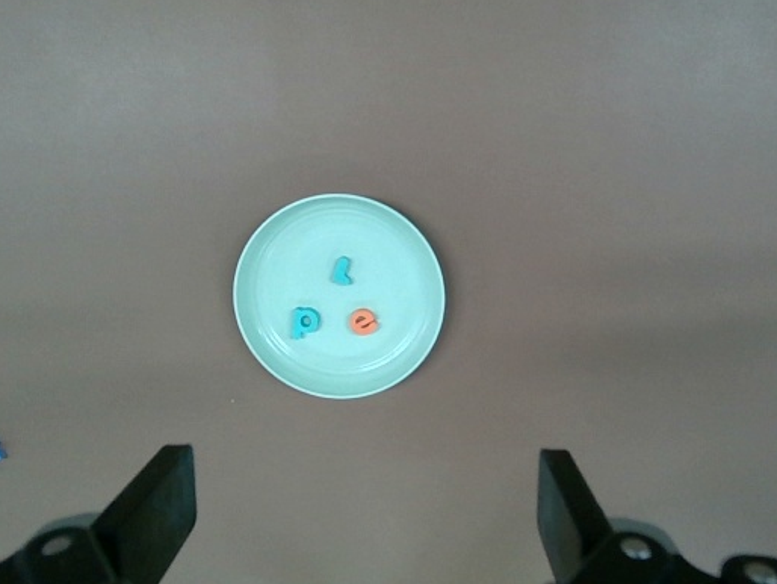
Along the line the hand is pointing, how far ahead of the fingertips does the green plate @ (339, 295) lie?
Close to 16.0 in.
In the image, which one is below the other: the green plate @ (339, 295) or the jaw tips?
In the image, the jaw tips are below the green plate @ (339, 295).
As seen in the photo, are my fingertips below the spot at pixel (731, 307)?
Yes.
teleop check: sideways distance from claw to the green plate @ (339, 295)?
Looks like 2.1 in to the left.
